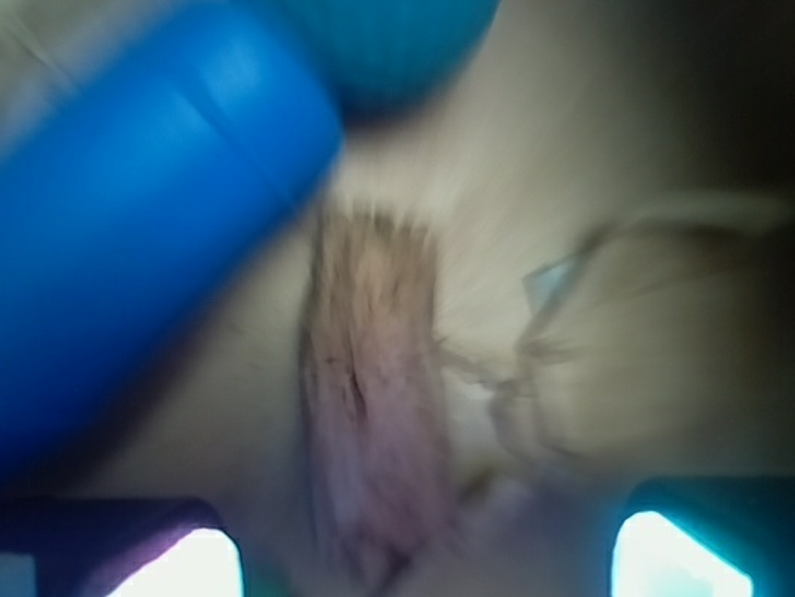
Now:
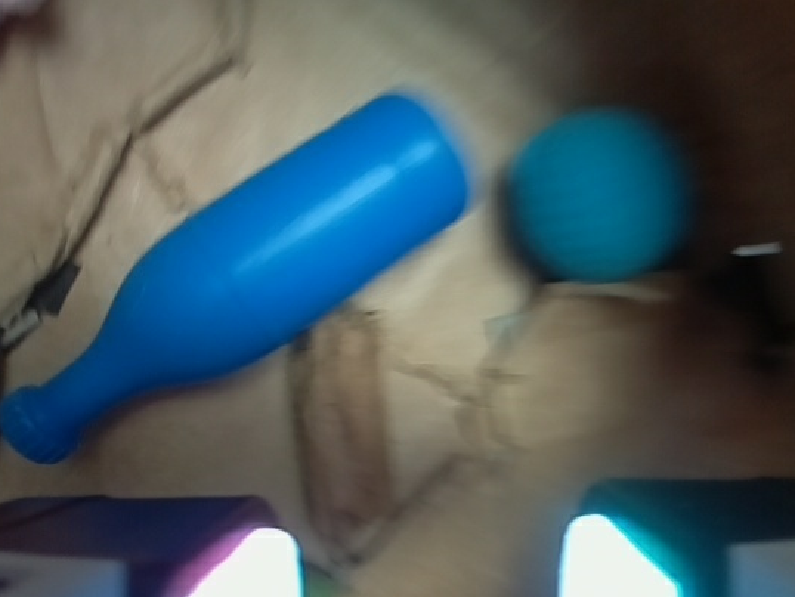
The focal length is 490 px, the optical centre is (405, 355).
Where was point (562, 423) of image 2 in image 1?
[636, 416]
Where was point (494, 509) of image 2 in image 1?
[547, 540]
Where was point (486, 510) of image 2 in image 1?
[537, 543]
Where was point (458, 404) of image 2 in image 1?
[492, 394]
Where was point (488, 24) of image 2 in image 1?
out of view
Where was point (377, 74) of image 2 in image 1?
out of view
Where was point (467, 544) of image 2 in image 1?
[512, 592]
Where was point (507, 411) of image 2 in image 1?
[560, 403]
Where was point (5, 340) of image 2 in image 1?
out of view
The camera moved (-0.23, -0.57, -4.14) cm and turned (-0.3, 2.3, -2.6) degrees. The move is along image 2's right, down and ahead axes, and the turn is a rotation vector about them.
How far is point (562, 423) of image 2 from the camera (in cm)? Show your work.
Match in image 1: (636, 416)
Lens distortion: small
With the camera's turn undone = (636, 416) rotated by (0.3, -2.3, 2.6) degrees = (609, 422)
Disparity in x = 609 - 562 = 47 px
Pixels from centre = 609 - 405 = 204 px
Depth = (focal length * move right - pixels from centre * move ahead) / disparity = (490 * (-0.23) - 204 * (-4.14)) / 47 = (-112.7 - (-844.56)) / 47 = 731.86 / 47 = 15.6 cm
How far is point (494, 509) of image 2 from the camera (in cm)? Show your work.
Match in image 1: (547, 540)
Lens distortion: small
With the camera's turn undone = (547, 540) rotated by (0.3, -2.3, 2.6) degrees = (517, 541)
Disparity in y = 541 - 509 = 32 px
Pixels from centre = 541 - 355 = 186 px
Depth = (focal length * move down - pixels from centre * move ahead) / disparity = (490 * (-0.57) - 186 * (-4.14)) / 32 = (-279.3 - (-770.04)) / 32 = 490.74 / 32 = 15.3 cm
